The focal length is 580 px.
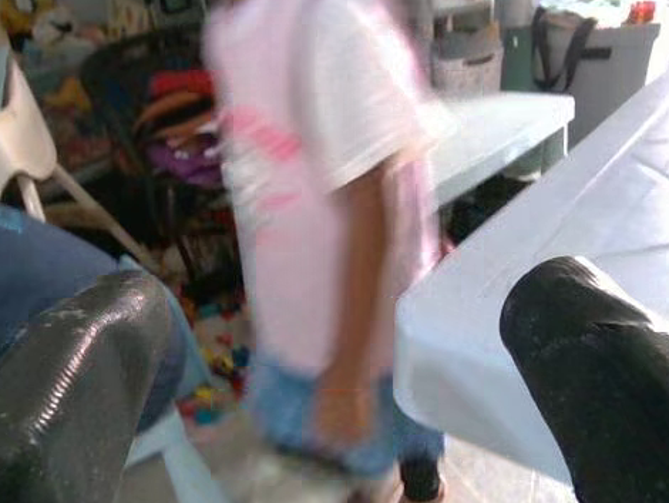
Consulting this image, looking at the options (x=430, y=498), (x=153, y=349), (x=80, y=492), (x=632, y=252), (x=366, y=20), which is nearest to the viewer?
(x=80, y=492)

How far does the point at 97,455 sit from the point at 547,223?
25.3 centimetres

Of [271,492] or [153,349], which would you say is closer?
[153,349]

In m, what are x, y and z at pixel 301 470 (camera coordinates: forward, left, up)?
(1.047, 0.062, -0.403)

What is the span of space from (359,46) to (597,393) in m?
0.498

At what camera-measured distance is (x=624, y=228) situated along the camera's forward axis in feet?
0.874

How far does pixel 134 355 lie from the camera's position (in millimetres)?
85

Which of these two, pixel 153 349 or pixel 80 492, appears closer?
pixel 80 492

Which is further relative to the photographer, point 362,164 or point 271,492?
point 271,492

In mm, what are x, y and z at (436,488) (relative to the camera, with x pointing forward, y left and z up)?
(950, -168, -392)

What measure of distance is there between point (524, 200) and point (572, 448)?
244 mm

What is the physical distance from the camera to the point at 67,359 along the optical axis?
0.067 meters

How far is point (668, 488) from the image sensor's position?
66mm

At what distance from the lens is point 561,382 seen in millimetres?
86

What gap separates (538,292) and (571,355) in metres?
0.016

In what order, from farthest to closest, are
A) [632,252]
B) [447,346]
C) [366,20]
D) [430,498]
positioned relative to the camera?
[430,498], [366,20], [632,252], [447,346]

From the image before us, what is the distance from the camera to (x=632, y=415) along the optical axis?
71 mm

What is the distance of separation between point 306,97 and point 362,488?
715mm

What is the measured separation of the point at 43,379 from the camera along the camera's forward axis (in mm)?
63

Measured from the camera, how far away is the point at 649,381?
7.0 cm

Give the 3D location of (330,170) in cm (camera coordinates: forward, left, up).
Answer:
(57.2, 0.4, 7.9)

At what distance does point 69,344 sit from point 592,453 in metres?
0.070

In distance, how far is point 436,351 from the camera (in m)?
0.203
